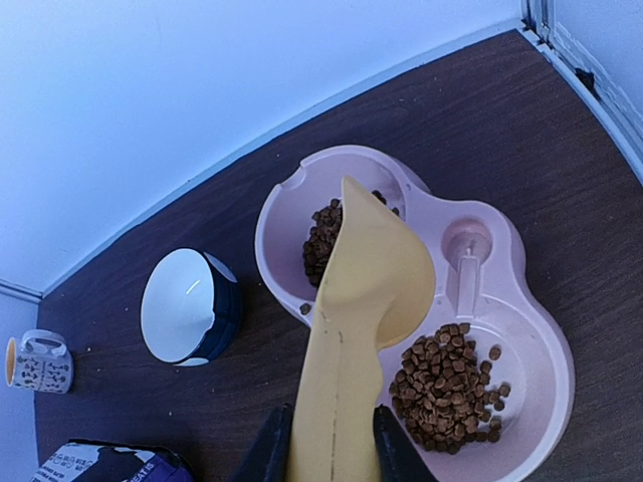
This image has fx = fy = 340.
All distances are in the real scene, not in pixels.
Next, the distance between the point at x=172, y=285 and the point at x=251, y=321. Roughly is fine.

0.09 m

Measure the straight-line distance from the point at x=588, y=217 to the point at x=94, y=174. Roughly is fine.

0.58 m

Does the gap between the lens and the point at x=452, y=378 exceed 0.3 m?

no

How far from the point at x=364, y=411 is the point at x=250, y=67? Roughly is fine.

0.36 m

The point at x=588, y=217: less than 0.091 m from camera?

no

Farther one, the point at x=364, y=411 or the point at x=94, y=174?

the point at x=94, y=174

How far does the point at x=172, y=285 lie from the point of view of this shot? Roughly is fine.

0.33 m

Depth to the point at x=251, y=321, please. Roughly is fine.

0.32 m

